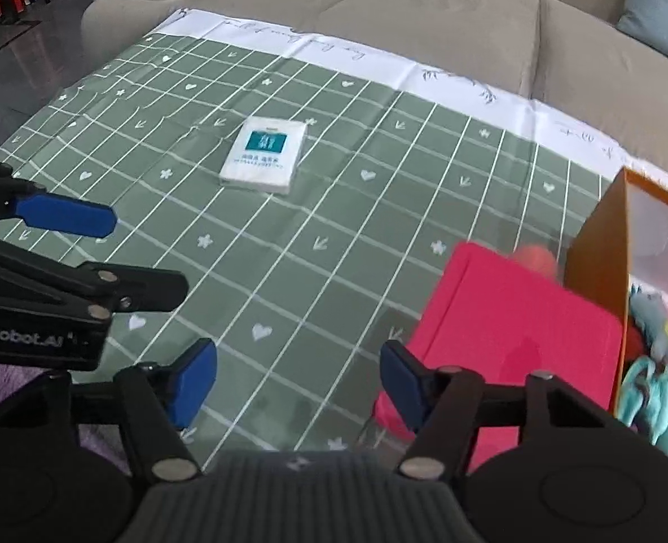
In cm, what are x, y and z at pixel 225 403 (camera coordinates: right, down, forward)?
(-7.7, 9.7, 28.9)

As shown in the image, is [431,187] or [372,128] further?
[372,128]

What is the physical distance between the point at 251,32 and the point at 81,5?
202.2 cm

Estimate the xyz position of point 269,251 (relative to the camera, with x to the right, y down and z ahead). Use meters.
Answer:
(-0.056, -0.017, 0.362)

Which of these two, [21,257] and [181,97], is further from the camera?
[181,97]

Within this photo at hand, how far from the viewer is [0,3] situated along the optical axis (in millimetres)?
1598

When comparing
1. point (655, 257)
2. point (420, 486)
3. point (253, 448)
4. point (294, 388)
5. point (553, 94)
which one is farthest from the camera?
point (553, 94)

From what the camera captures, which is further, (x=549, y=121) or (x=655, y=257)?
(x=549, y=121)

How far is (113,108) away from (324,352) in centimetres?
41.7

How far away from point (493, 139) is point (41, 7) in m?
2.804

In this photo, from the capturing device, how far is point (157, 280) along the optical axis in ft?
0.499

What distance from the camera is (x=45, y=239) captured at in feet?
1.173

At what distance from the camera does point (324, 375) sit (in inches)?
12.04

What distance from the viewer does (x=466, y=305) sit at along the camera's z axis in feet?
0.688

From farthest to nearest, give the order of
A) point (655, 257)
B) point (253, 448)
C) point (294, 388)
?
point (655, 257) → point (294, 388) → point (253, 448)

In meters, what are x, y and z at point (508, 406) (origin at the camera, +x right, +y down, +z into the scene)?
(0.040, 0.031, 0.087)

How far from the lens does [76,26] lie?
5.080 feet

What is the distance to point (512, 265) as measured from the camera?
0.223 meters

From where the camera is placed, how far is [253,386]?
29.8cm

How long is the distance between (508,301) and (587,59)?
0.675 metres

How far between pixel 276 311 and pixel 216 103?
0.297 m

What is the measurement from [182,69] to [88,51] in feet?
1.779

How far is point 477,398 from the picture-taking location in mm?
87
